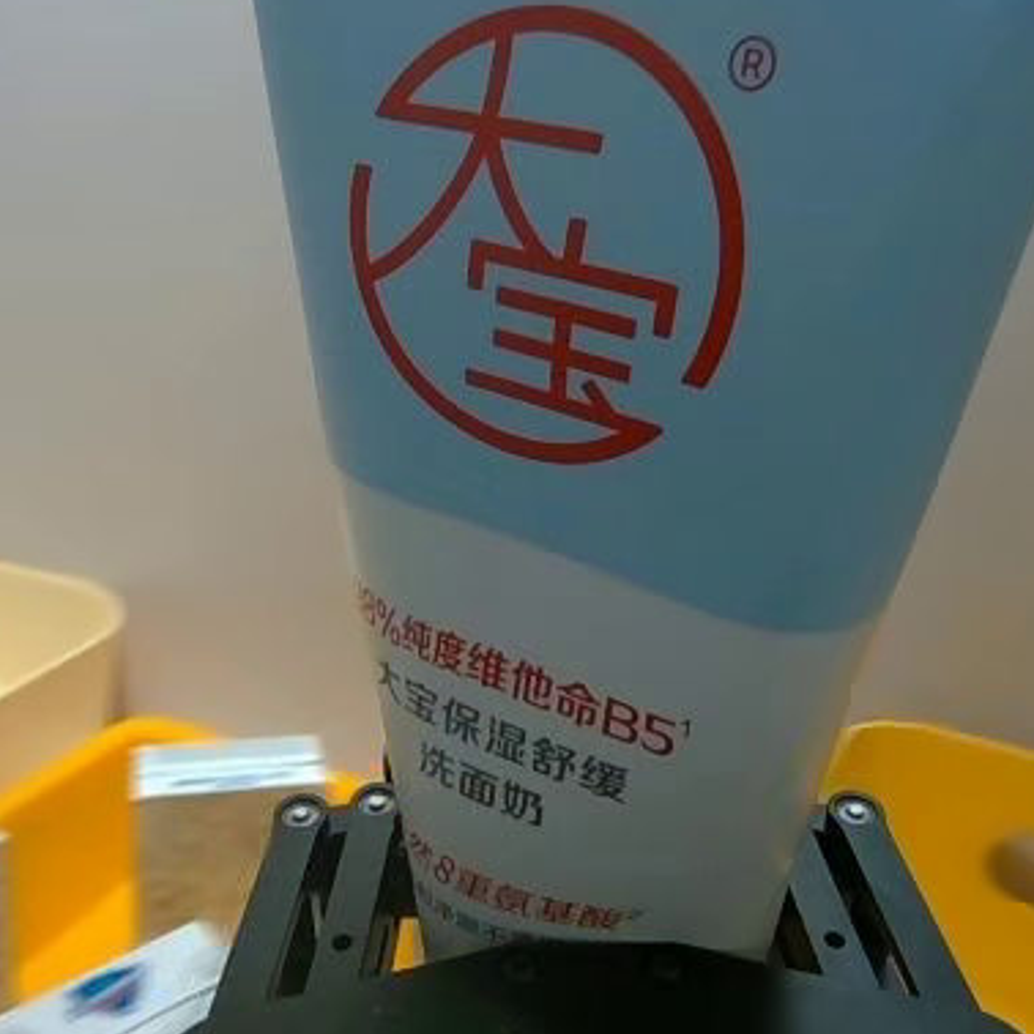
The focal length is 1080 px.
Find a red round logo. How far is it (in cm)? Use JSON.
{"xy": [545, 398], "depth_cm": 8.8}
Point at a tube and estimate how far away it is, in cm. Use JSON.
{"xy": [668, 146], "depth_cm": 7.4}
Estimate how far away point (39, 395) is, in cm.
52.3
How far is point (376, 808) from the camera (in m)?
0.151
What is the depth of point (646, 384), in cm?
8.4
